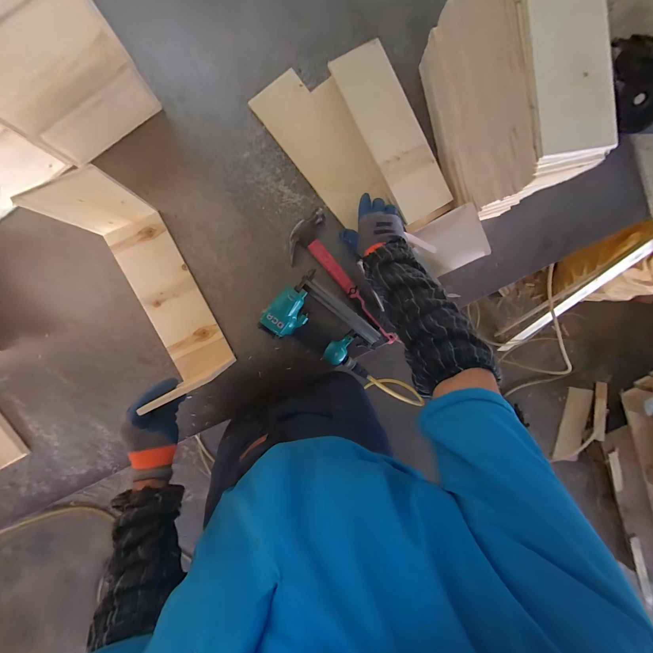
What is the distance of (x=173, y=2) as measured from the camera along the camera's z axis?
0.561 m

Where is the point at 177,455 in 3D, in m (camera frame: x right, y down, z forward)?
(-0.743, 0.646, 1.420)

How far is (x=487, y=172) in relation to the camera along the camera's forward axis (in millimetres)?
529

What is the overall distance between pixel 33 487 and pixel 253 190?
31.16 inches

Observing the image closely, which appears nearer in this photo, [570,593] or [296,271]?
[570,593]

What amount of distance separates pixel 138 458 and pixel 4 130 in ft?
1.749

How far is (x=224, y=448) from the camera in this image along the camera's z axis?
0.690 metres

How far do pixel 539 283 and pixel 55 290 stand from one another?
1.945 m

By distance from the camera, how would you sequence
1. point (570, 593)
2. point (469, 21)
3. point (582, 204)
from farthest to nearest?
point (582, 204) > point (469, 21) > point (570, 593)

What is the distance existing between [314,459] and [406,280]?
30.8 centimetres

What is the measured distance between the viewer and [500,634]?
16.4 cm

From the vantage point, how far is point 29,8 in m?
0.325

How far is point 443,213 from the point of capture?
24.42 inches

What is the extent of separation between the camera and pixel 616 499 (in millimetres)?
1769

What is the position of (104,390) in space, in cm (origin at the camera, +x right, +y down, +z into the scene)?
(-46.8, 13.4, 59.7)

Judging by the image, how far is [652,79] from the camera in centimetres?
60.2

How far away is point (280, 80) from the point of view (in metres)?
0.583

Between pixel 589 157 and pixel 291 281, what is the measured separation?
538mm

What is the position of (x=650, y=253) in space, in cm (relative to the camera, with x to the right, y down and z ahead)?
(114.2, -25.8, 100.1)

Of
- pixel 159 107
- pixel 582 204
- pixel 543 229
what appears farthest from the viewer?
pixel 582 204

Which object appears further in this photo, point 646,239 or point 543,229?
point 646,239

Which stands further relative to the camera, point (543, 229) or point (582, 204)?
point (582, 204)

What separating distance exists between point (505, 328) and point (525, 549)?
1.545 metres
